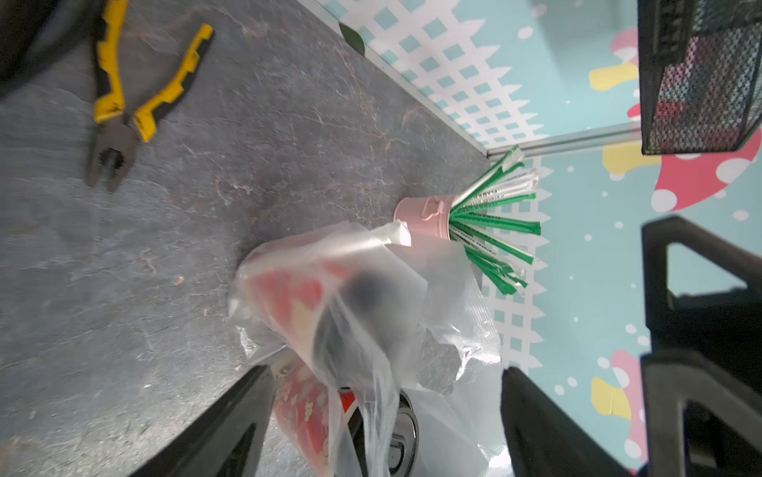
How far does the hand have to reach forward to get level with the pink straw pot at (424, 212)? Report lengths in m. 0.341
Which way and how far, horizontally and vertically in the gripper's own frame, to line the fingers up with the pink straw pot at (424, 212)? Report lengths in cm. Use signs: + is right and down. [6.9, 8.3]
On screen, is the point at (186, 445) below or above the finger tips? below
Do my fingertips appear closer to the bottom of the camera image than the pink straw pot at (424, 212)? yes
